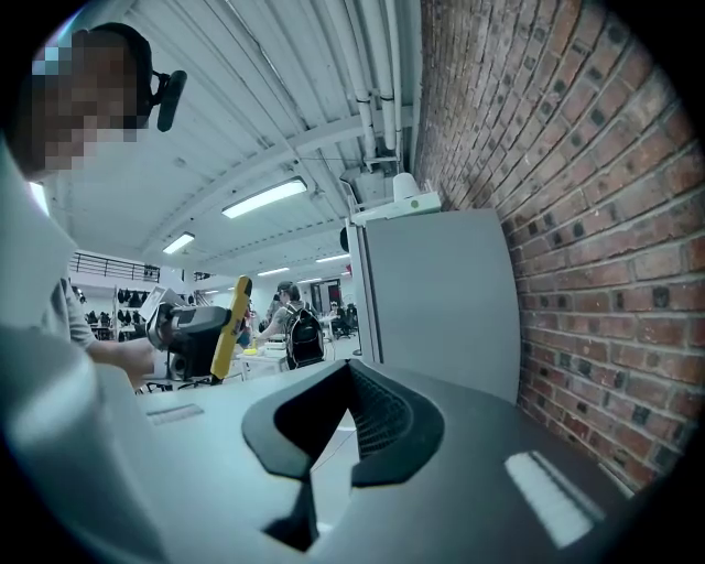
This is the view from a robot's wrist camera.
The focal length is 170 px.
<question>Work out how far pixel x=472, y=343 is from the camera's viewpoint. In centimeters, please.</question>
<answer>43.8 cm.</answer>
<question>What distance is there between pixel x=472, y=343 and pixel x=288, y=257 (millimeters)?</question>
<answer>3922 mm.</answer>
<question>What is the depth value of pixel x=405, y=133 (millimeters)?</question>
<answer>1284 mm.</answer>
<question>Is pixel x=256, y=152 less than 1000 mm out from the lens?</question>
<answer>Nope.</answer>
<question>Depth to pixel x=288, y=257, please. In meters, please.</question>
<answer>3.786 m.</answer>
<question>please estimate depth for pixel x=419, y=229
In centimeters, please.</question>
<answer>50.1 cm.</answer>
